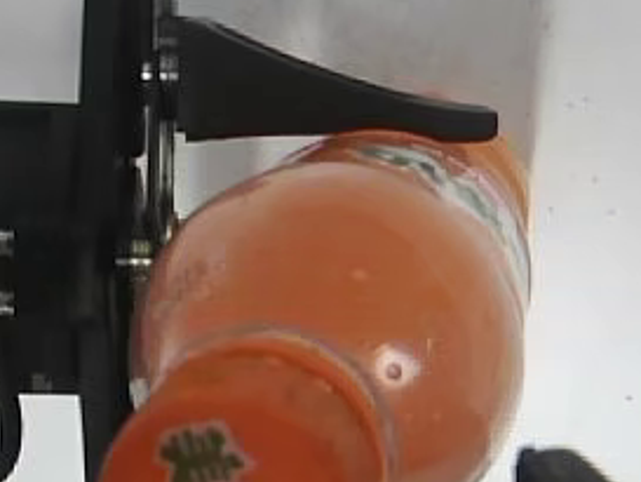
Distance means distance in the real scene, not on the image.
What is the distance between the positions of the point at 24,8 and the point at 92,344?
17.4 centimetres

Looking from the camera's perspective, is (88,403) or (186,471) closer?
(186,471)

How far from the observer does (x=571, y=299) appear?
1.131ft

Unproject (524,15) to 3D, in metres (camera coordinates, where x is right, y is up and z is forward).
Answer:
(0.058, 0.064, 0.338)

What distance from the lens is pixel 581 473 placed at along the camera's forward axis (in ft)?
0.37

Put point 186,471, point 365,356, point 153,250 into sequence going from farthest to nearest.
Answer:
point 153,250, point 365,356, point 186,471

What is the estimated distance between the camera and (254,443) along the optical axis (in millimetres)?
122

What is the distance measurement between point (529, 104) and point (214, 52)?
4.81 inches

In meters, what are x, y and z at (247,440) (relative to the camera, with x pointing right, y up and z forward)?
(-0.008, -0.021, 0.123)

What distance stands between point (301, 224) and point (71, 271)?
0.09 metres

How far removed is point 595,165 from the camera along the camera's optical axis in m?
0.34

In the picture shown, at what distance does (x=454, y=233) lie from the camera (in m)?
0.18

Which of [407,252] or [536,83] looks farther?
[536,83]

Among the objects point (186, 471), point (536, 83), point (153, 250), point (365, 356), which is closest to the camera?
point (186, 471)

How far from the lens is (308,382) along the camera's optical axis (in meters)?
0.13

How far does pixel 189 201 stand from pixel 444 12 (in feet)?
0.32

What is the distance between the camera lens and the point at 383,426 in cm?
14.4

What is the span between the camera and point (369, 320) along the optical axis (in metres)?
0.15

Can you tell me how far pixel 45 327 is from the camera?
0.24 m

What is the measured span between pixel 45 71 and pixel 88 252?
16.7 centimetres

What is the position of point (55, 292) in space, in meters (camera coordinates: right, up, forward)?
(-0.055, -0.011, 0.238)

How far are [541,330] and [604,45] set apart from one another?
8.4 centimetres

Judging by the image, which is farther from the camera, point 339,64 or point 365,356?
point 339,64
